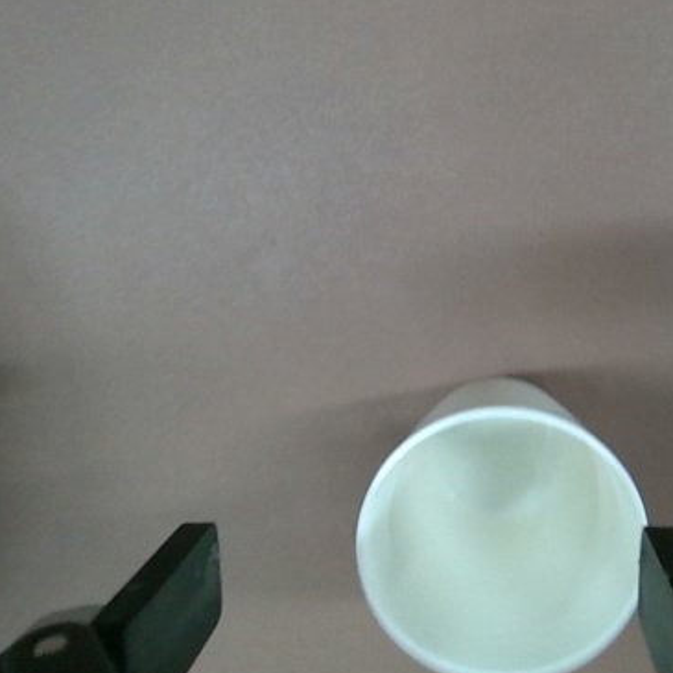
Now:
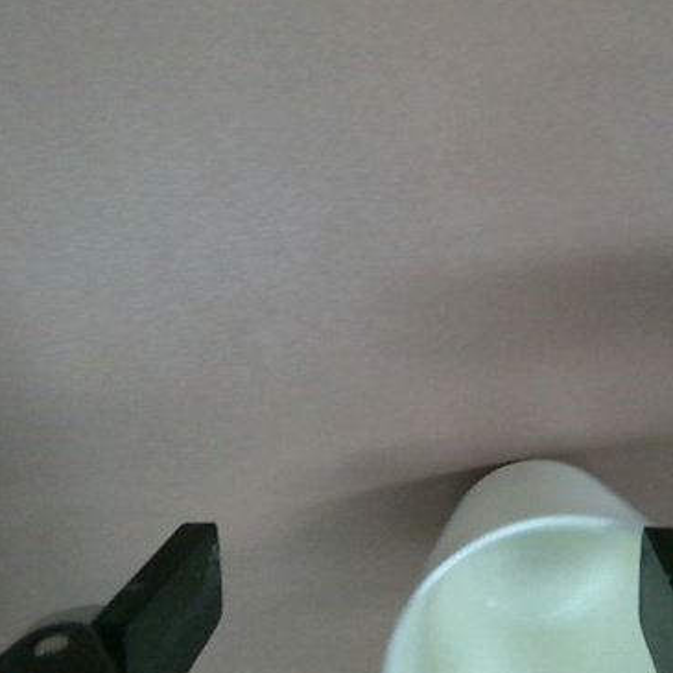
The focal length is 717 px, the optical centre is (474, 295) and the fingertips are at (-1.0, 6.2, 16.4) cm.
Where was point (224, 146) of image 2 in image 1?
[232, 95]
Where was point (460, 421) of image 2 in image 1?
[436, 344]
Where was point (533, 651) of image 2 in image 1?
[490, 542]
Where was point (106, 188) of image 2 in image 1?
[127, 129]
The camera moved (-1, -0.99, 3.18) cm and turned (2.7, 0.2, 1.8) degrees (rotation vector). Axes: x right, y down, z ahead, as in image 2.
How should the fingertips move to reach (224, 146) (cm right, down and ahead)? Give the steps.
In image 1: (232, 95)
Lens distortion: small
Corrected for the turn = (232, 95) rotated by (-2.7, -0.2, -1.8) degrees = (226, 138)
Shift in y = 138 − 146 = -8 px, too small to triangulate
Estimated depth ≈ 22.8 cm
Right of the camera = (x − centre x) × depth ÷ focal length = (224 − 474) × 22.8 ÷ 717 = -7.9 cm
Down from the camera = (y − centre y) × depth ÷ focal length = (146 − 295) × 22.8 ÷ 717 = -4.7 cm
Offset = (right, down, depth) − fingertips = (-7.9, -4.7, 22.8) − (-1.0, 6.2, 16.4) = (-6.9, -10.9, 6.4) cm
Between the fingers? no
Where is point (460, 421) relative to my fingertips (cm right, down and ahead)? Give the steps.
In image 1: (436, 344)
Lens distortion: small
Corrected for the turn = (436, 344) rotated by (-2.7, -0.2, -1.8) degrees = (435, 379)
Shift in y = 379 − 421 = -42 px
Pixels from centre = 379 − 295 = 84 px
Depth = (focal length × move down − pixels from centre × move ahead) ÷ shift = (717 × (-0.99) − 84 × 3.18) ÷ (-42) = (-709.83 − 267.12) ÷ (-42) = -976.95 ÷ (-42) = 23.3 cm
Right of the camera = (x − centre x) × depth ÷ focal length = (460 − 474) × 23.3 ÷ 717 = -0.5 cm
Down from the camera = (y − centre y) × depth ÷ focal length = (421 − 295) × 23.3 ÷ 717 = 4.1 cm
Offset = (right, down, depth) − fingertips = (-0.5, 4.1, 23.3) − (-1.0, 6.2, 16.4) = (0.5, -2.1, 6.9) cm
Between the fingers? no
